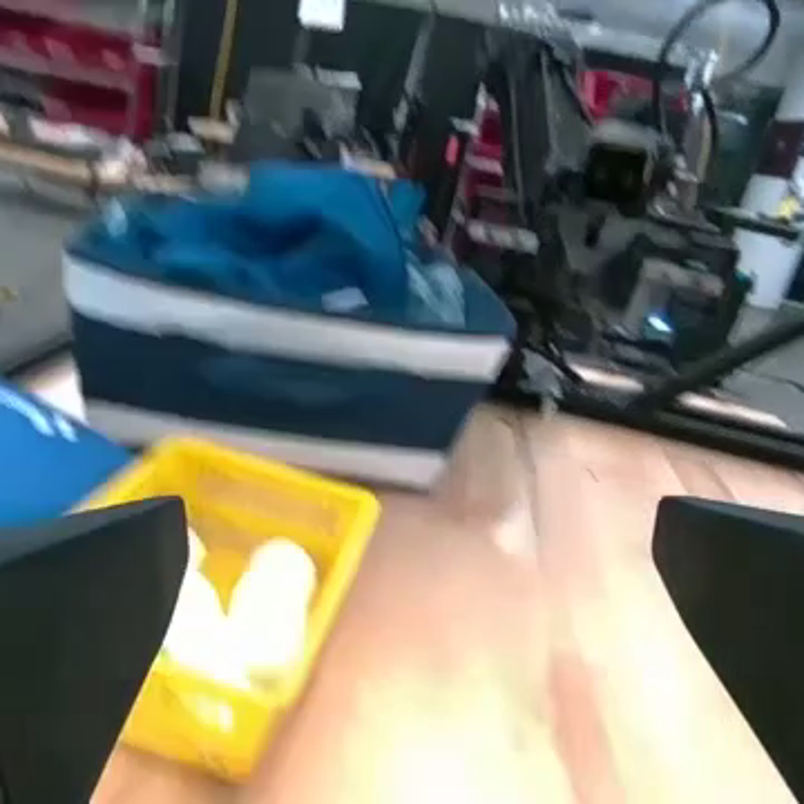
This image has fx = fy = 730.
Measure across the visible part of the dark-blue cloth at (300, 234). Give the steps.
Actual size: about 19.7 cm
Edge pixels: (125, 213), (405, 248)
Size in the image = sqrt((405 - 125)^2 + (248 - 213)^2) = 282 px
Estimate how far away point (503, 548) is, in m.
0.47
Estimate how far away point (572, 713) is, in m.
0.34
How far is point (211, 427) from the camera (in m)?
0.46
